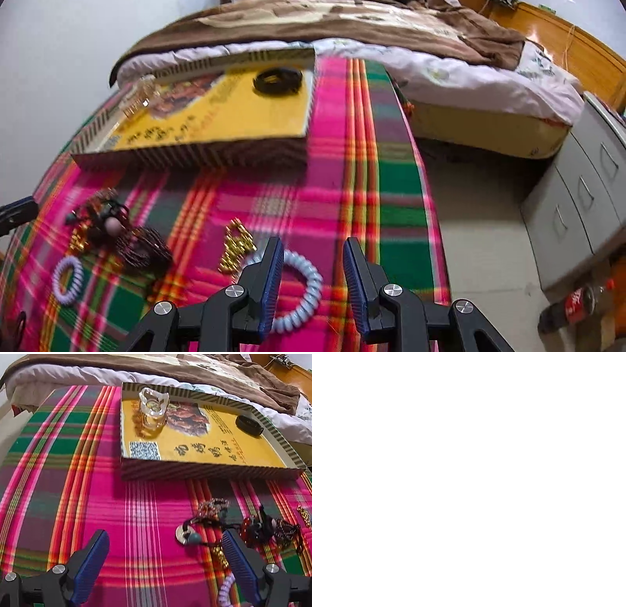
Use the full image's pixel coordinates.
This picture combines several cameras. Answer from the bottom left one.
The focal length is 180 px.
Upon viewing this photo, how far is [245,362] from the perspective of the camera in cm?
147.8

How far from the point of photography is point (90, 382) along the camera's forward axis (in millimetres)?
564

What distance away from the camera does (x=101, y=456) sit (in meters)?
0.22

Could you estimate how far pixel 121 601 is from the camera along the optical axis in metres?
0.12

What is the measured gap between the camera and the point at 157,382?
60.0 cm

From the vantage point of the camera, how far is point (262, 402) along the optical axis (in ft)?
2.56

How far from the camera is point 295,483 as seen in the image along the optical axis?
0.27 meters

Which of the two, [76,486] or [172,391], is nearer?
[76,486]

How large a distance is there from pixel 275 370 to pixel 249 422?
2057 mm

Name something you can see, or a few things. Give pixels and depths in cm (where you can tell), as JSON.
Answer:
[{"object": "beaded bracelet", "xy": [212, 506]}, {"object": "purple spiral tie", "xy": [235, 601]}, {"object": "glass dish", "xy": [153, 408]}, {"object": "disc-pendant cord", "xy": [184, 533]}, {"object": "yellow tray", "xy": [199, 472], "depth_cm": 21.0}]

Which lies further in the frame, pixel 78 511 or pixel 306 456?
pixel 306 456

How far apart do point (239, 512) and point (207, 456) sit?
9.4 cm

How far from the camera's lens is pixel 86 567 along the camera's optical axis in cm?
8.1

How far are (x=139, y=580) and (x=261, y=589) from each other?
0.338 ft

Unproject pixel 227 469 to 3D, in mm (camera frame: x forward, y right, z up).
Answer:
(213, 87, 13)

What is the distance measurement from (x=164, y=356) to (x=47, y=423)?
94.9 cm

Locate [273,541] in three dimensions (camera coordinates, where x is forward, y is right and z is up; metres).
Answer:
(0.183, 0.143, -0.076)

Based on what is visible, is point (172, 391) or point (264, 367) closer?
point (172, 391)
